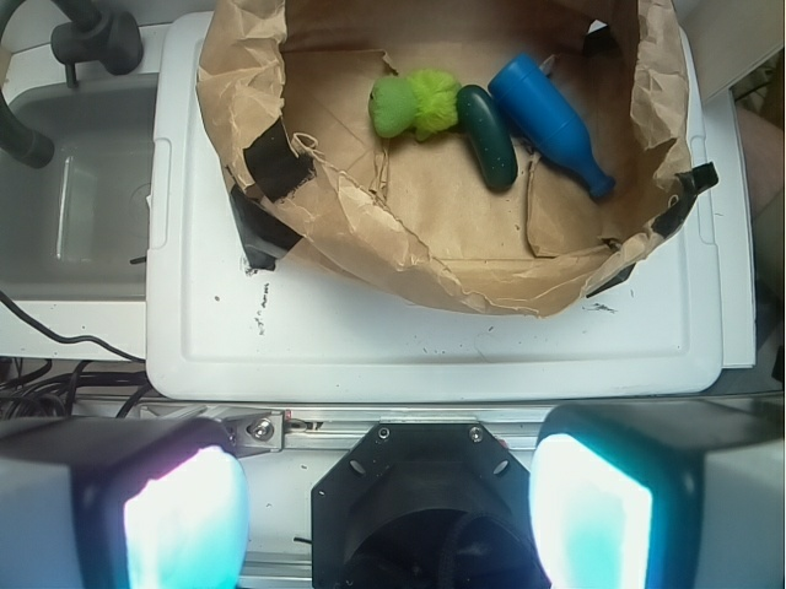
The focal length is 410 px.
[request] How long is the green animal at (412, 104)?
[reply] Lengthwise, the green animal at (412, 104) comes in at around 6 cm.
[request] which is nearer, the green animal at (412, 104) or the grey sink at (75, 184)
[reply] Between the green animal at (412, 104) and the grey sink at (75, 184), the one more in the foreground is the green animal.
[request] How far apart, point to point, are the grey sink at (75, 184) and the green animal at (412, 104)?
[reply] Measured in 3D, the distance from the grey sink at (75, 184) to the green animal at (412, 104) is 33 cm.
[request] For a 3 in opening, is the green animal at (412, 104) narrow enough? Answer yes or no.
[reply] Yes
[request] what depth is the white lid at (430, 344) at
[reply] The white lid at (430, 344) appears at a camera distance of 28 cm.
